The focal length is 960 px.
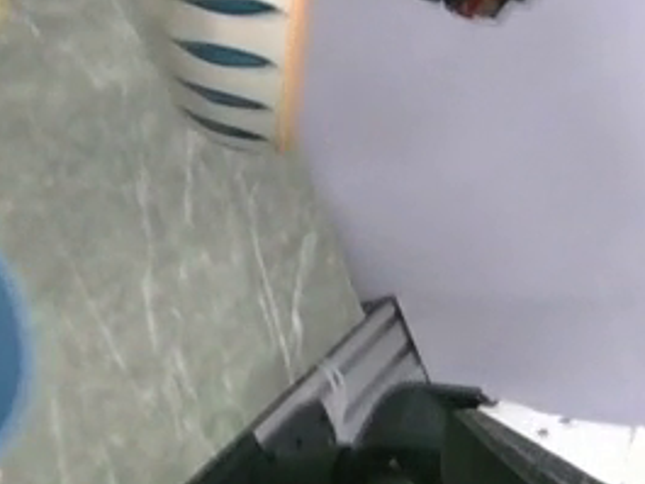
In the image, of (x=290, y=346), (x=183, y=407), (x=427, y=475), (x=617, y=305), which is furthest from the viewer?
(x=617, y=305)

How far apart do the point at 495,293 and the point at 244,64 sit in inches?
22.42

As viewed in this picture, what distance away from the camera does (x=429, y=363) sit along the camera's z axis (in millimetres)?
867

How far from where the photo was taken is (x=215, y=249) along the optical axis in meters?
0.650

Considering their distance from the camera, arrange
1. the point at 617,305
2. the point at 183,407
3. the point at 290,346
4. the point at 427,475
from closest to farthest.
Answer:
the point at 427,475, the point at 183,407, the point at 290,346, the point at 617,305

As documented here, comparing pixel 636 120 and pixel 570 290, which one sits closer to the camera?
pixel 636 120

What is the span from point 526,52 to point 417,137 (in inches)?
4.29

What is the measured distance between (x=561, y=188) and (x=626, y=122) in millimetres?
69

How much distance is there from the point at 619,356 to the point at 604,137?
7.02 inches

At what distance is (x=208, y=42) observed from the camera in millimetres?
286

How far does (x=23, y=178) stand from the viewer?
0.509 metres

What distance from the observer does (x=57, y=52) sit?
22.28 inches

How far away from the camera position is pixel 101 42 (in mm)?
605

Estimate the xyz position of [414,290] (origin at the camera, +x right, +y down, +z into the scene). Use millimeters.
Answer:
(79, 44, 852)

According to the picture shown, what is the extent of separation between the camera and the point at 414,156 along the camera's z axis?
0.815 metres

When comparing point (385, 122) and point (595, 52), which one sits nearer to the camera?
point (595, 52)

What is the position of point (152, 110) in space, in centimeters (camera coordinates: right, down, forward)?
(-11.4, -8.7, 63.1)

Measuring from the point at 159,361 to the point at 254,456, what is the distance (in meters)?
0.095

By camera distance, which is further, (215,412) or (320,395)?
(320,395)

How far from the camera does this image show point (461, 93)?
785 millimetres

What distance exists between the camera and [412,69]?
794mm

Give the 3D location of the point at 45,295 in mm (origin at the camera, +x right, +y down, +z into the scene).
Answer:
(-148, 28, 496)

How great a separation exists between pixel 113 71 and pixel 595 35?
35.6 cm
